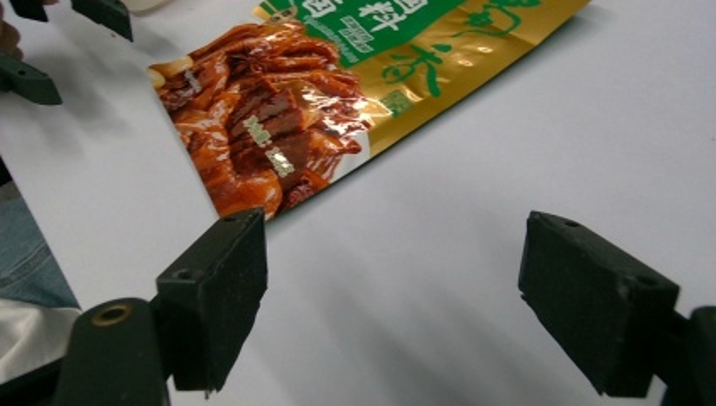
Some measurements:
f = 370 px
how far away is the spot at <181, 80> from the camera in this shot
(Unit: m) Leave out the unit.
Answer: 0.23
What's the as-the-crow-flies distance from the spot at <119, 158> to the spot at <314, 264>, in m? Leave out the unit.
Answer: 0.15
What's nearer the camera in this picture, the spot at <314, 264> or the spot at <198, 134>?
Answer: spot at <314, 264>
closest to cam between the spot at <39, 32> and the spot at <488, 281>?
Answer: spot at <488, 281>
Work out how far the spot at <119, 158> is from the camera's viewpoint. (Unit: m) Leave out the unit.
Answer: 0.22
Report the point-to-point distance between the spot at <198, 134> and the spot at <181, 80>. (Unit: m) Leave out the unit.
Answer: 0.05
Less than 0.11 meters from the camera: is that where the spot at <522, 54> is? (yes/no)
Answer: No.
